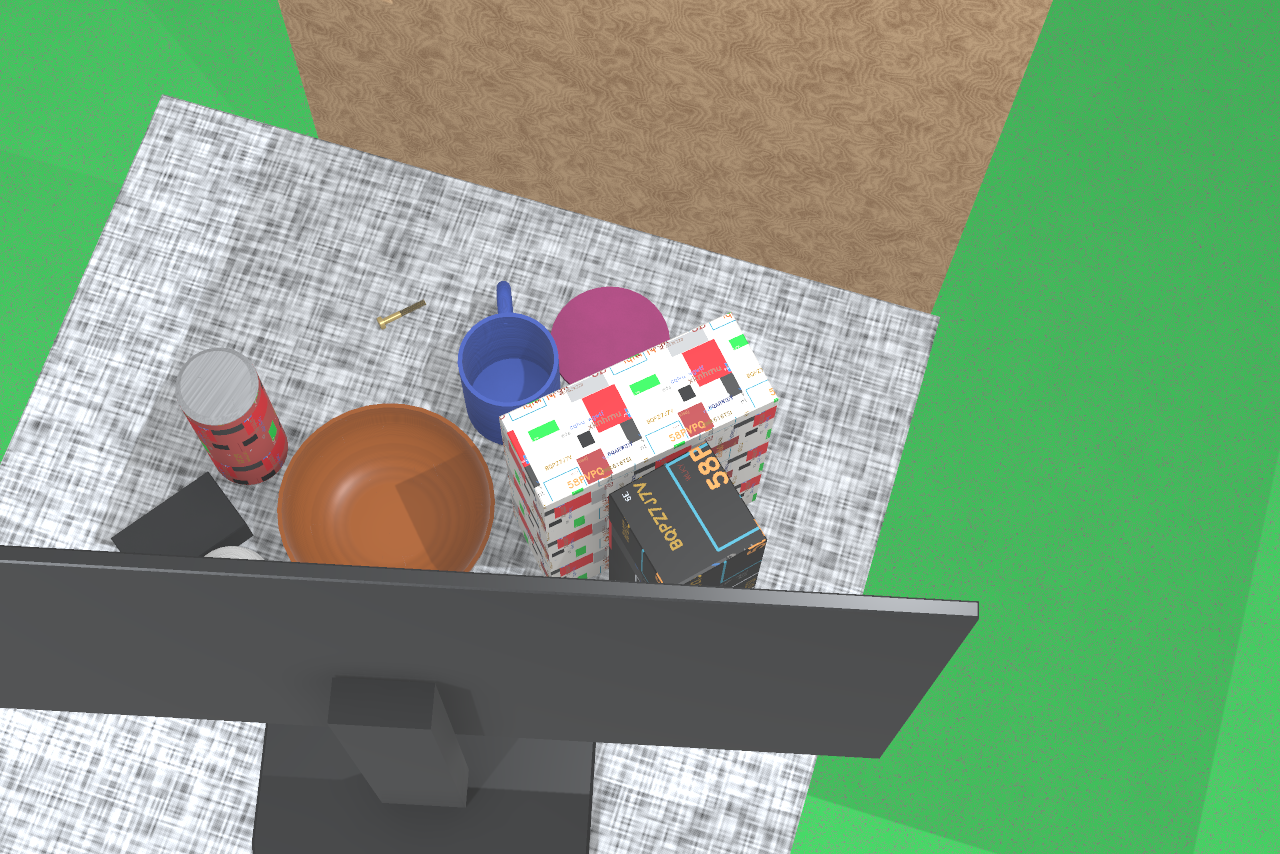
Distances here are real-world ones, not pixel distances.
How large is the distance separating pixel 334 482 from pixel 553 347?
0.602 feet

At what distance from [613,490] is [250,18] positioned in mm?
1297

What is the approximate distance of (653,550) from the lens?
1182 mm

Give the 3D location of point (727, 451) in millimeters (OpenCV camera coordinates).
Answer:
(55, 15, 1260)

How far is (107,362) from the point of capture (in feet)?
4.695

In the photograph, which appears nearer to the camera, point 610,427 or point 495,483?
point 610,427

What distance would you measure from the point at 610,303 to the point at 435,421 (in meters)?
0.161

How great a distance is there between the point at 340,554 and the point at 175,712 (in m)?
0.209

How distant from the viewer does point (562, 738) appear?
3.978 ft

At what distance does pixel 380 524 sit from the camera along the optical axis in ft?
4.559

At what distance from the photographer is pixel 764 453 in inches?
51.35

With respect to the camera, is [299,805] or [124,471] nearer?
[299,805]

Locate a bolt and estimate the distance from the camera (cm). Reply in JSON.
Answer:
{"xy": [399, 314], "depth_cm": 143.9}

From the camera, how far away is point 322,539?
137.9 centimetres

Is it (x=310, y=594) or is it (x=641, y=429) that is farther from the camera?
(x=641, y=429)

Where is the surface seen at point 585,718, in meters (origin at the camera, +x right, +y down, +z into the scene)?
(-0.031, 0.167, 1.150)

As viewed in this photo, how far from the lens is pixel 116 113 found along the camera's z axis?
2287 millimetres

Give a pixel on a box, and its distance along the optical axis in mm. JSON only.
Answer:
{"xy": [684, 526], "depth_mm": 1188}

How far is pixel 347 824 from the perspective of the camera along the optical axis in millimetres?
1316
